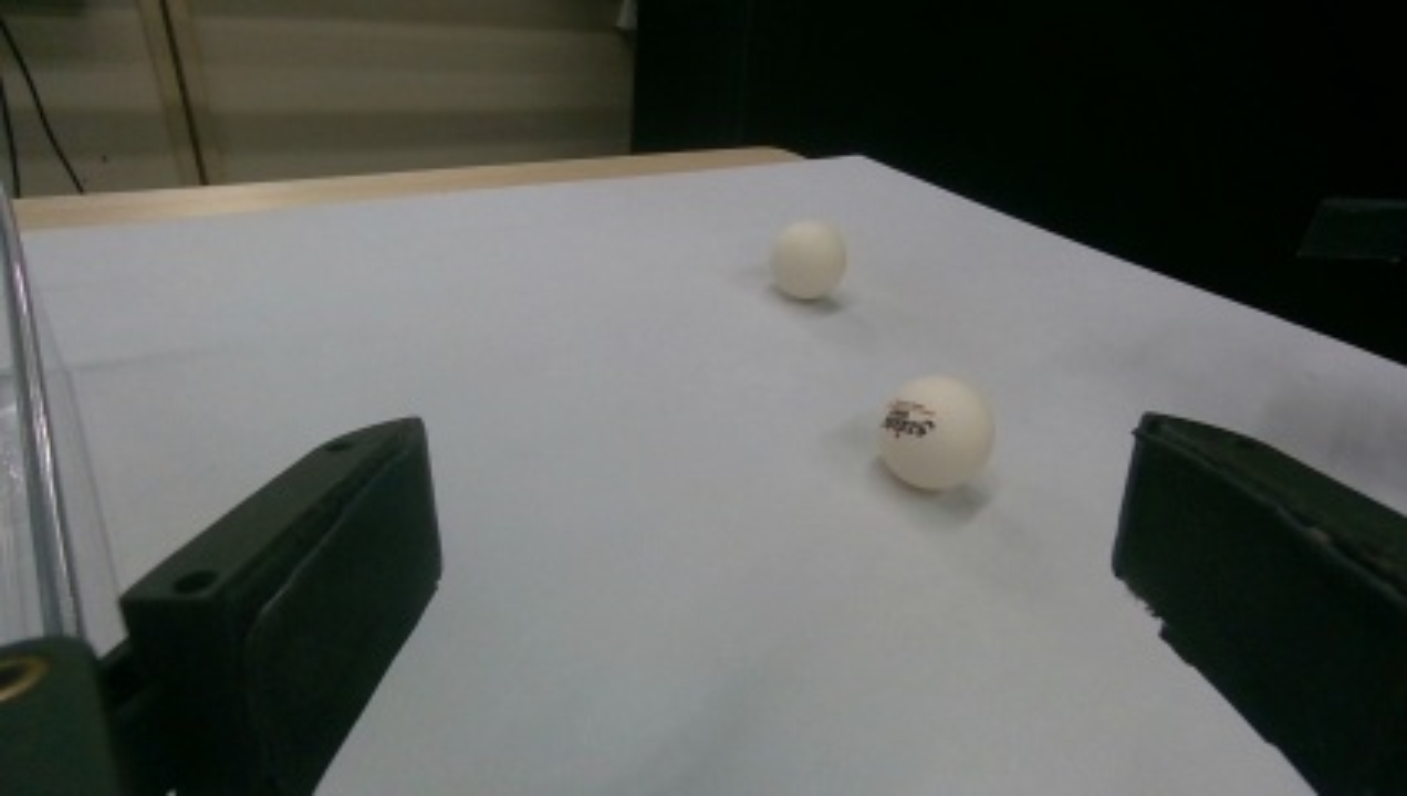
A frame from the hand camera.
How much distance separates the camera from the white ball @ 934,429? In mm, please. Around 235 mm.
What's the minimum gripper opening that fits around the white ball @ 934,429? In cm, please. I'd say 3.7 cm.
